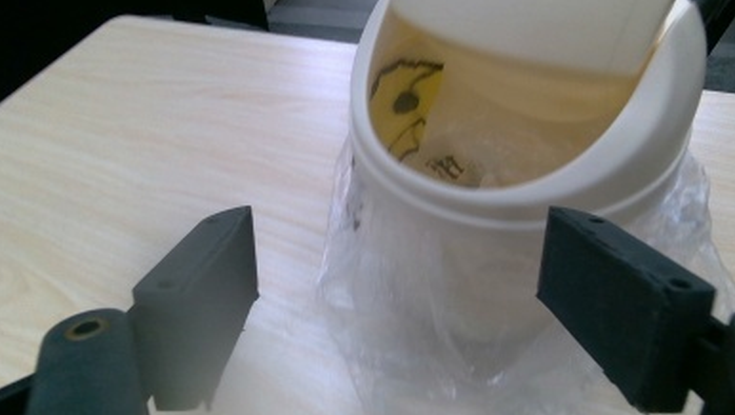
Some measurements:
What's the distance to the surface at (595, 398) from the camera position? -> 22.6 cm.
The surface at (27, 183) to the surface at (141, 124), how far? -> 11.1 cm.
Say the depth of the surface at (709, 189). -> 29.0 cm.
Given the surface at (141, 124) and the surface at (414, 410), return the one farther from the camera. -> The surface at (141, 124).
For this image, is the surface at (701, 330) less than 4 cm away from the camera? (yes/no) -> No.
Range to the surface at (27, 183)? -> 37.0 cm.
